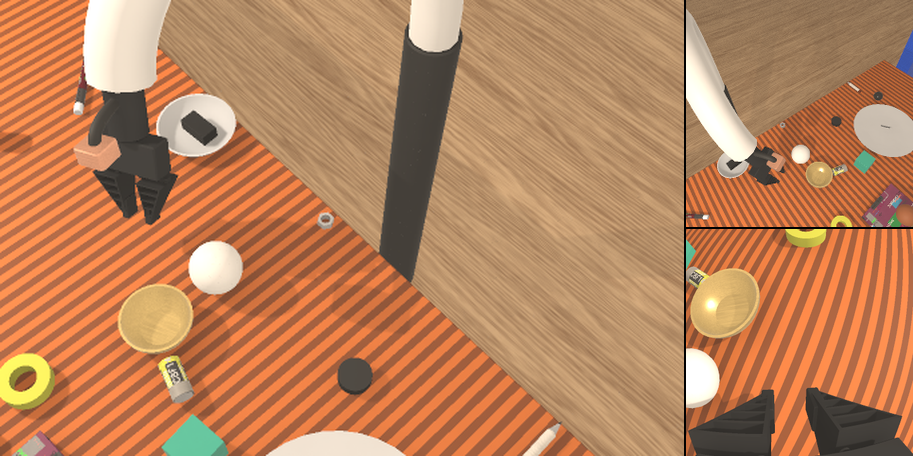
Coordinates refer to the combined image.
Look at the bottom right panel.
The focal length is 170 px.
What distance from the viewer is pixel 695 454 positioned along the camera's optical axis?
0.541 ft

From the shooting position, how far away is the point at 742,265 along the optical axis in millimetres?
223

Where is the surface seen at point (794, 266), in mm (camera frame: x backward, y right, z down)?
(-218, -4, -104)

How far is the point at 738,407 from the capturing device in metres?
0.087

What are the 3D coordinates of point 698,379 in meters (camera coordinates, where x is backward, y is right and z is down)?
(-0.134, -0.092, 0.035)

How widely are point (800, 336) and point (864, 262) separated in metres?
0.145

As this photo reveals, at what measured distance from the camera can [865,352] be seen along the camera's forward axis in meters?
0.190

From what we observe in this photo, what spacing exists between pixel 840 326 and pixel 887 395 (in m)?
0.100

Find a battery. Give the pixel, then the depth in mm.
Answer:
(695, 276), 193 mm

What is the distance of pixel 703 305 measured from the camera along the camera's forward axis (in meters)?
0.192

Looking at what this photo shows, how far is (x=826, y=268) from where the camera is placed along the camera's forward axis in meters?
0.216

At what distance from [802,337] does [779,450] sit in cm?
13.4

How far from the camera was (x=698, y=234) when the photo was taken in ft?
0.818

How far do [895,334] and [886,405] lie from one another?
85mm

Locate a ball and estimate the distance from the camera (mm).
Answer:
(690, 378), 129 mm

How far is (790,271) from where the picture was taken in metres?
0.216

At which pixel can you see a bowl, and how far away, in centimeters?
(725,303), 20.5 centimeters
